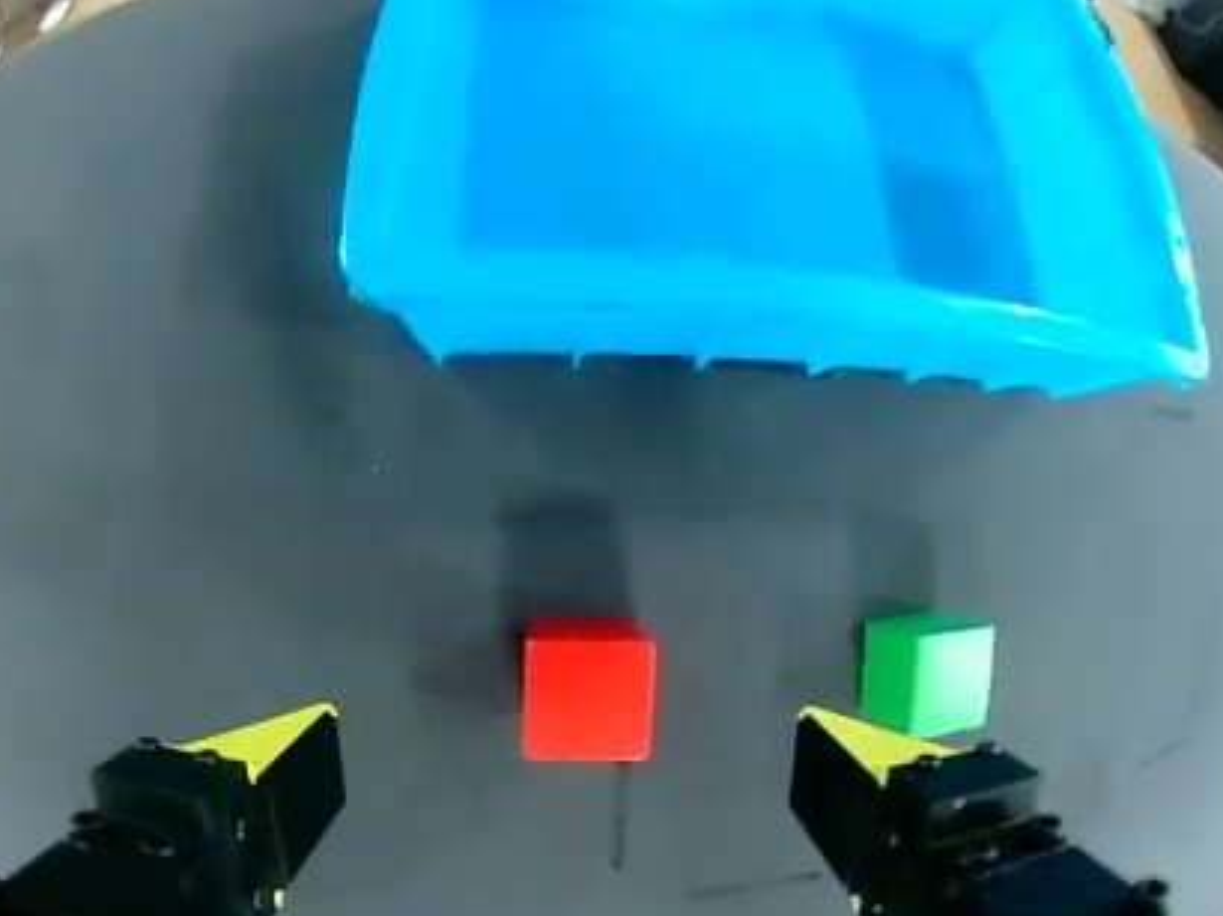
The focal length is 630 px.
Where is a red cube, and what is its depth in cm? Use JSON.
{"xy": [589, 687], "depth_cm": 13.6}
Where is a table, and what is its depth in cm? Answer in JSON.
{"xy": [180, 449], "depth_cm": 16.0}
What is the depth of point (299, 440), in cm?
16.4
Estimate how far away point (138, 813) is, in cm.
6.1
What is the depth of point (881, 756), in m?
0.069
